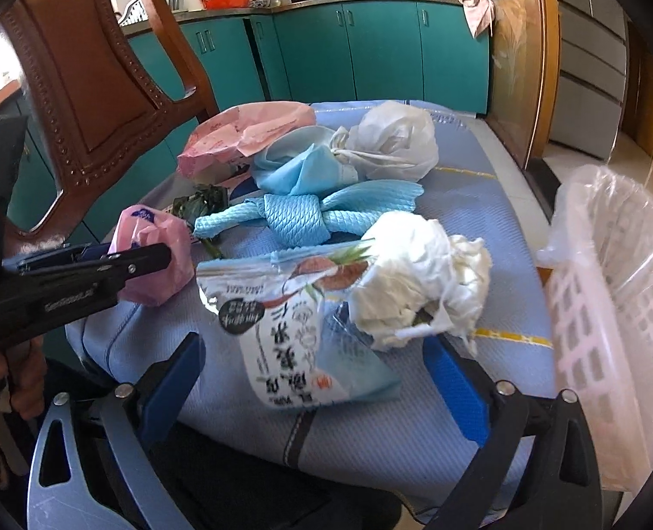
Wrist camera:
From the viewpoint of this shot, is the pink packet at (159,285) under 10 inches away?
yes
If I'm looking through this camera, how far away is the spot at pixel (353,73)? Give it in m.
approx. 1.272 meters
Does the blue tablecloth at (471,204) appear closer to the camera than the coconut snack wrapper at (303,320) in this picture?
no
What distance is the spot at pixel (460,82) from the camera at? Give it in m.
approx. 1.144 meters
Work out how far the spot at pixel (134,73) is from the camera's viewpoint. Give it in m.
approx. 0.209 meters
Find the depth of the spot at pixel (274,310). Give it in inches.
approx. 3.6 inches
